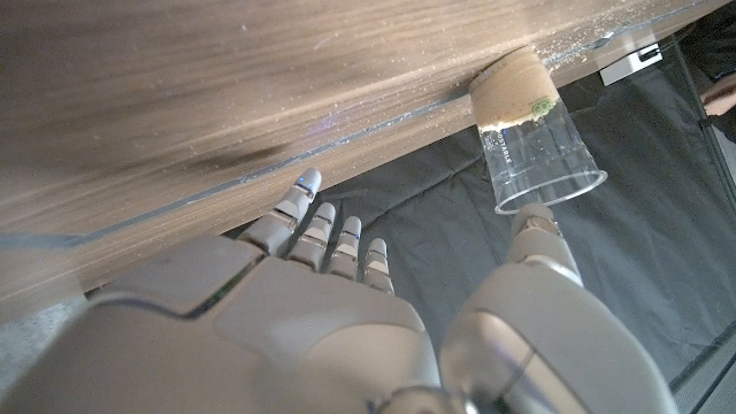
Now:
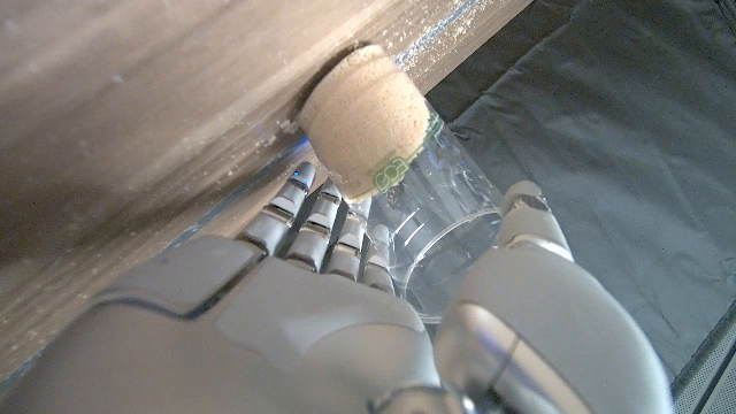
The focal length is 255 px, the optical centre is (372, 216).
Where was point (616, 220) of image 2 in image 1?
[608, 267]
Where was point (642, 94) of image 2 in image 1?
[640, 177]
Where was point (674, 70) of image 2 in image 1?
[665, 167]
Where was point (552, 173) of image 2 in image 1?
[566, 212]
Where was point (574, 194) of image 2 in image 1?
[580, 235]
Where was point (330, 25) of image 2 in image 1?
[563, 22]
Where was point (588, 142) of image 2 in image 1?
[596, 198]
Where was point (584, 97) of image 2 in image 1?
[599, 163]
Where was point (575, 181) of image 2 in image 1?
[582, 225]
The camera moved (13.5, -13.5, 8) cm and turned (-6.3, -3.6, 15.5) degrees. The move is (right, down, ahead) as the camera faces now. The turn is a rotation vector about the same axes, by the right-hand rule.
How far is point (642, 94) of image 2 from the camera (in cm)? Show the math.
In image 1: (640, 177)
Lens distortion: small, but non-square pixels can throw off triangulation
Estimated depth ≈ 59.2 cm
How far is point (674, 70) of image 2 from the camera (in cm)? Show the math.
In image 1: (665, 167)
Lens distortion: small, but non-square pixels can throw off triangulation
Estimated depth ≈ 61.3 cm
